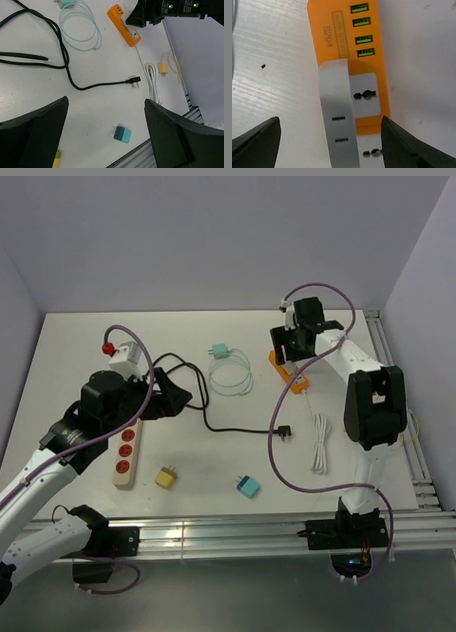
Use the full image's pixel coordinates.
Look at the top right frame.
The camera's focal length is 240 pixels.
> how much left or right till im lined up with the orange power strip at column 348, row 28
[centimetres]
1.2 centimetres to the right or so.
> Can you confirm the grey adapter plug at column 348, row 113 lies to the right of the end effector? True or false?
true
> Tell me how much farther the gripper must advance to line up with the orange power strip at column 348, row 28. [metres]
0.060 metres from the fingertips.
